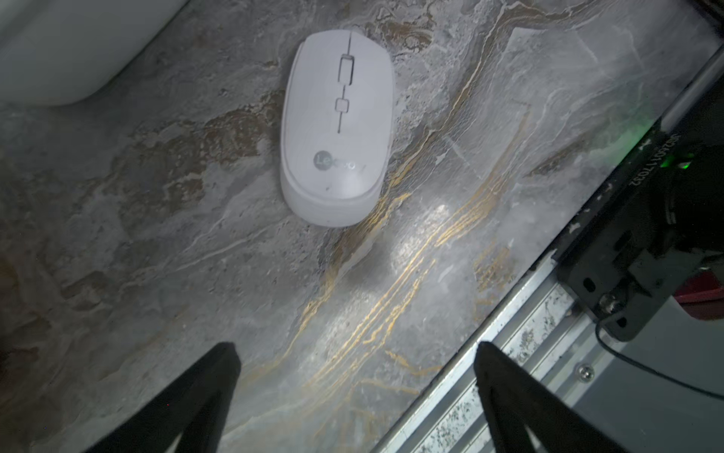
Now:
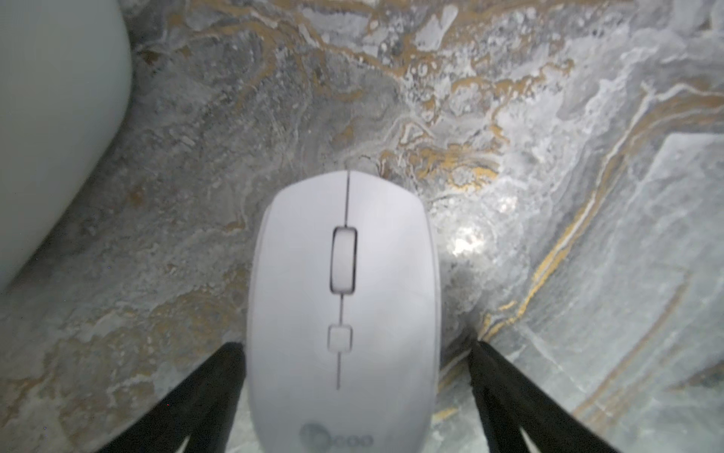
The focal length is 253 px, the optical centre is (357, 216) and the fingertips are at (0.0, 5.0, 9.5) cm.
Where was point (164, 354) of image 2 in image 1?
[213, 156]
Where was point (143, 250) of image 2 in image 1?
[204, 77]
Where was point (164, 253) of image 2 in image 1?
[219, 80]
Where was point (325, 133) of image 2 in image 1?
[332, 8]
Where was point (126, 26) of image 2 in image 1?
out of view
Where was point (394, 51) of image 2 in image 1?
out of view
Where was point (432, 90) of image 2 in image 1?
out of view
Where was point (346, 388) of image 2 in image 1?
[343, 132]
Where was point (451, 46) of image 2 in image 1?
out of view
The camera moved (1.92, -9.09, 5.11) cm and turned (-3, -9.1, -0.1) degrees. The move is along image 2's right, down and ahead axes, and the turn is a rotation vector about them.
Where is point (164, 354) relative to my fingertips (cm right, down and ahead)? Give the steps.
In image 1: (213, 156)
Lens distortion: small
Without the rotation = (213, 156) rotated by (3, 9.1, 0.1) degrees = (261, 147)
Parallax in y = 147 - 354 = -207 px
Pixels from centre = 147 - 216 = -69 px
Depth = (focal length × move down - pixels from centre × move ahead) / parallax = (253 × (-9.09) - (-69) × 5.11) / (-207) = (-2299.77 - (-352.59)) / (-207) = -1947.18 / (-207) = 9.4 cm
Right of the camera ≈ -7.2 cm
Down from the camera ≈ 4.8 cm
Offset = (right, down, depth) - fingertips = (-7.2, 4.8, 9.4) - (0.0, 5.0, 9.5) = (-7.2, -0.2, -0.1) cm
Between the fingers? no
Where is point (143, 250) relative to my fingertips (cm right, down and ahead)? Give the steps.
In image 1: (204, 77)
Lens distortion: small, but non-square pixels can throw off triangulation
Estimated depth ≈ 9.5 cm
Right of the camera = (x - centre x) × depth / focal length = (143 - 357) × 9.5 / 253 = -8.0 cm
Down from the camera = (y - centre y) × depth / focal length = (250 - 216) × 9.5 / 253 = 1.3 cm
Offset = (right, down, depth) - fingertips = (-8.0, 1.3, 9.5) - (0.0, 5.0, 9.5) = (-8.0, -3.7, 0.0) cm
Between the fingers? no
